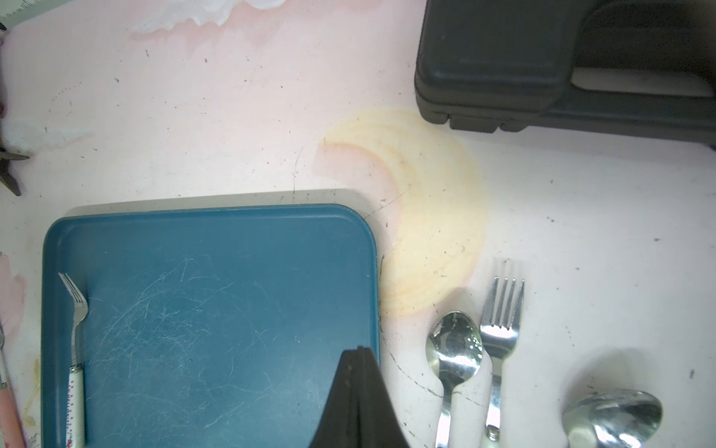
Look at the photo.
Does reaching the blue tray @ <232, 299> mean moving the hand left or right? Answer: left
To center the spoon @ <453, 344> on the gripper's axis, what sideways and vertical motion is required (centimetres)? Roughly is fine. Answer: 6 centimetres right, then 5 centimetres down
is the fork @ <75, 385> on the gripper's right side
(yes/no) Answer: no
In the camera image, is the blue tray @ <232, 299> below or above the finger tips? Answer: above
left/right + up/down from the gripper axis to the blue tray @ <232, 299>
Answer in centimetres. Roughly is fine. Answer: 11 centimetres left, then 7 centimetres down
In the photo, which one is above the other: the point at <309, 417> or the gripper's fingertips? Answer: the gripper's fingertips
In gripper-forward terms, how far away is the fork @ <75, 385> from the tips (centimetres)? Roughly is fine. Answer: approx. 10 centimetres
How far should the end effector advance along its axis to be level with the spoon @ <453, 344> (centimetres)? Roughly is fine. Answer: approx. 5 centimetres
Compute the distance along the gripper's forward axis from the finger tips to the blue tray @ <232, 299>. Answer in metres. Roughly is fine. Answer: approx. 0.11 metres
